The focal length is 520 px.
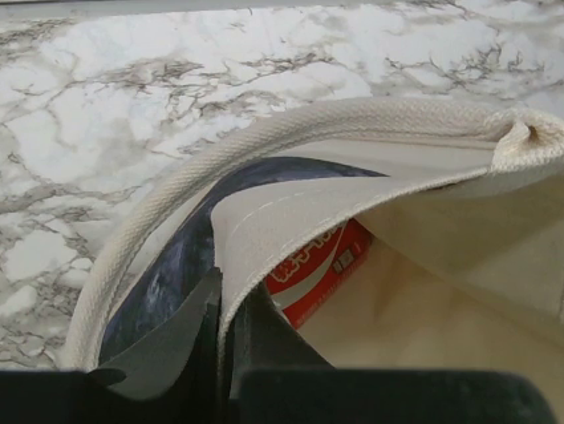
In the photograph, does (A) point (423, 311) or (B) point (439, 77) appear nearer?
(A) point (423, 311)

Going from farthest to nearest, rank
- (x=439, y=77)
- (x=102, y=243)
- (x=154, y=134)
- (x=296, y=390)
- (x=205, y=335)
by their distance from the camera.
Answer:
(x=439, y=77) → (x=154, y=134) → (x=102, y=243) → (x=205, y=335) → (x=296, y=390)

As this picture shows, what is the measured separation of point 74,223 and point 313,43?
12.45 inches

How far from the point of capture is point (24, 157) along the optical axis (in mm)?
459

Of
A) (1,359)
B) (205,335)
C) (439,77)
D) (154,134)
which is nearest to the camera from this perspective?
(205,335)

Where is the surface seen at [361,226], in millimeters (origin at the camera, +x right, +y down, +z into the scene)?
(64, 12, 427)

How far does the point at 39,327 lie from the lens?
16.18 inches

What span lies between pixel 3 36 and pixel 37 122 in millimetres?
106

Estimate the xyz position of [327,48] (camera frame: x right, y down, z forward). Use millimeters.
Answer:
(49, -179, 572)

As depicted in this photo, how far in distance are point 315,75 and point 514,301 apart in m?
0.37

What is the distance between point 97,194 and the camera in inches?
18.13

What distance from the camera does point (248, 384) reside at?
0.113ft

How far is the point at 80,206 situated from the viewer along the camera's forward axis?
0.45 meters

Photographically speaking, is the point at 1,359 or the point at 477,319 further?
the point at 1,359

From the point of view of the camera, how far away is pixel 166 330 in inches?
3.72

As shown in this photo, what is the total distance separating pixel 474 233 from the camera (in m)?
0.25

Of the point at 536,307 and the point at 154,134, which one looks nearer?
the point at 536,307

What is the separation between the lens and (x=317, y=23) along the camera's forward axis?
58.3 cm

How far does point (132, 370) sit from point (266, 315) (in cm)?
3.3

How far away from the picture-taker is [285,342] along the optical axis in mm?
89

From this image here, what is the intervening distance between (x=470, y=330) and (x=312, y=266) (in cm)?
12.1

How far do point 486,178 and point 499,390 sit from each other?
4.36 inches

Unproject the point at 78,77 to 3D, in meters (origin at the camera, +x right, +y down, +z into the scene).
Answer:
(-0.199, -0.131, 0.500)
